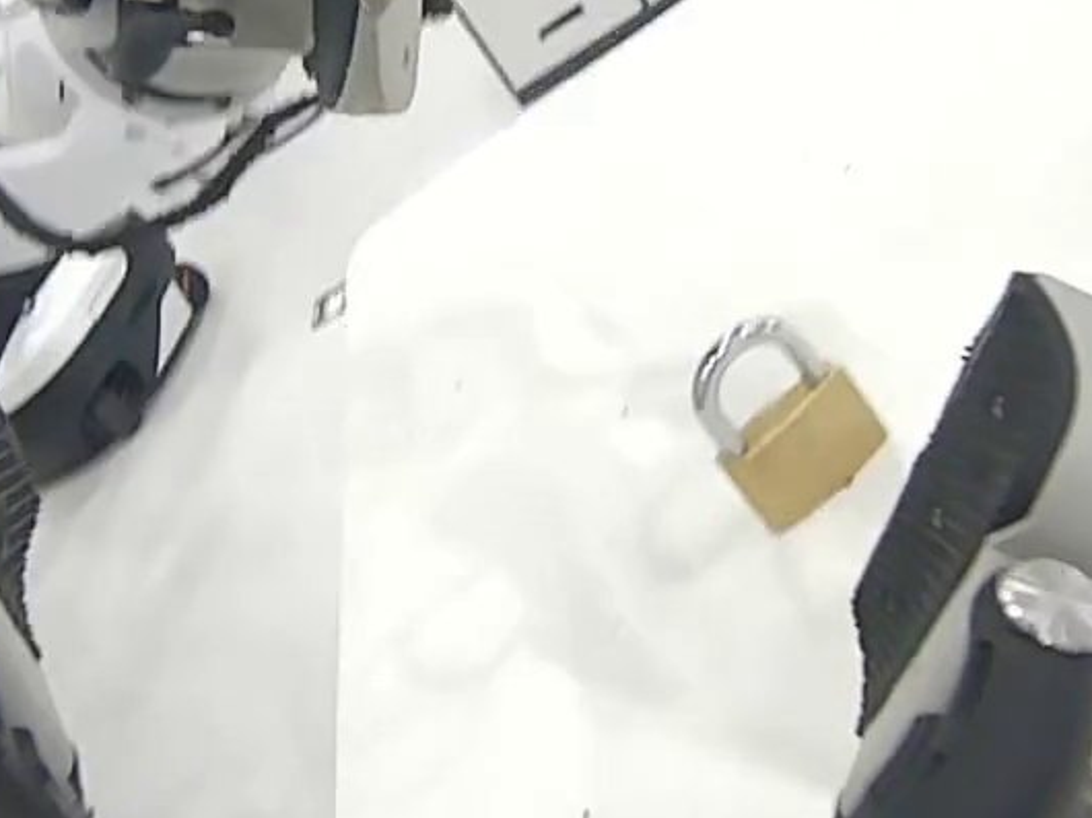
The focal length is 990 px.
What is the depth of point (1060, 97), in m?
0.33
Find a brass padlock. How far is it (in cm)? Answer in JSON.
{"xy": [819, 437], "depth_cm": 27.3}
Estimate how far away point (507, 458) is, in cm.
38.4
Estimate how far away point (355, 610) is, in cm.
38.0
